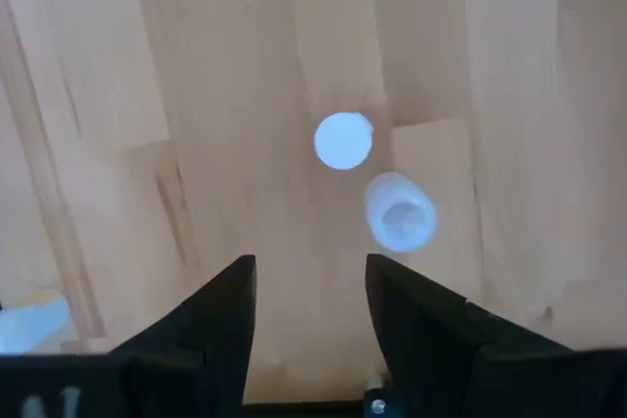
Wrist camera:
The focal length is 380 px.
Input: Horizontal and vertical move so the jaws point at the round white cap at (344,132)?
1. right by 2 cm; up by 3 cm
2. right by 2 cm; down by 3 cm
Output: 1.
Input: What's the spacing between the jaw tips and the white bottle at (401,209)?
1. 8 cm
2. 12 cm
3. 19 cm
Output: 1.
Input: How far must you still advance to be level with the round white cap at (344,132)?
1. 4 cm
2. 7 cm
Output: 2.
